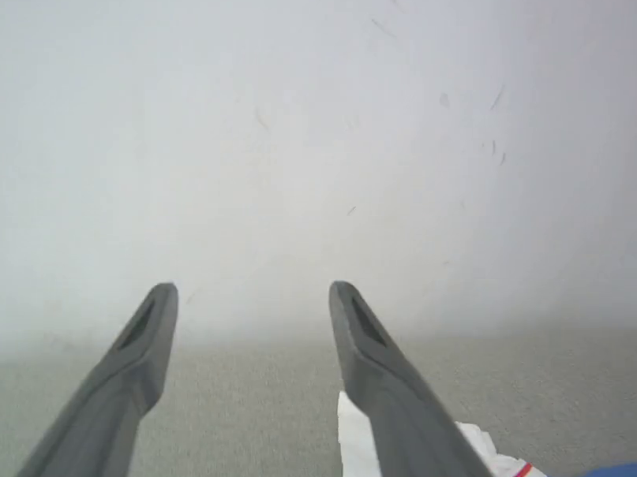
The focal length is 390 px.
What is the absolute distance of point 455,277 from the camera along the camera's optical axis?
58.8 cm

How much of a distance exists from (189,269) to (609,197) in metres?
0.576

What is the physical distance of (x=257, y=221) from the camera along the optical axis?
0.473m

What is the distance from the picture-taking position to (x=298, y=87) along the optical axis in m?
0.402

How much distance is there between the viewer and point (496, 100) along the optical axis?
1.508 ft

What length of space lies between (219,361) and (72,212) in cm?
24.1

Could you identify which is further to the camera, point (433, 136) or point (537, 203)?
point (537, 203)

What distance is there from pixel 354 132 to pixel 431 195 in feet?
0.447

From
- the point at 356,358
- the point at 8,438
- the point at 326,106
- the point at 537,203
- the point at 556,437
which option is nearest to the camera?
the point at 356,358

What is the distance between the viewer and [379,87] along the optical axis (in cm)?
42.2

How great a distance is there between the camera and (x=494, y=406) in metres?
0.374

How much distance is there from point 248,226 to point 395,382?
0.412m

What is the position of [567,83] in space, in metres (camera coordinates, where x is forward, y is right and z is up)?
(0.467, 0.280, 0.176)

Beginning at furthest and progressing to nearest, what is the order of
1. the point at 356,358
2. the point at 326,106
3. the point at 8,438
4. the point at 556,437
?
the point at 326,106, the point at 556,437, the point at 8,438, the point at 356,358

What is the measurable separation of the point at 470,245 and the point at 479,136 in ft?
0.512

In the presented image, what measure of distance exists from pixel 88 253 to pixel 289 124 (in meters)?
0.285

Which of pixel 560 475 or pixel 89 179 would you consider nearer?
pixel 560 475

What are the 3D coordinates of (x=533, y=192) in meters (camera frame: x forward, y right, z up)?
(0.539, 0.278, 0.060)

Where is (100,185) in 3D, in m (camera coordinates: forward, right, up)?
(0.407, -0.243, 0.059)

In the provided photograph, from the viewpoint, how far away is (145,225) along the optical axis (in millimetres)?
442

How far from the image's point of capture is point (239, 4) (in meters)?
0.350

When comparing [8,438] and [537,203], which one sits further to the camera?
[537,203]

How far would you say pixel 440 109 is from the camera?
1.477ft
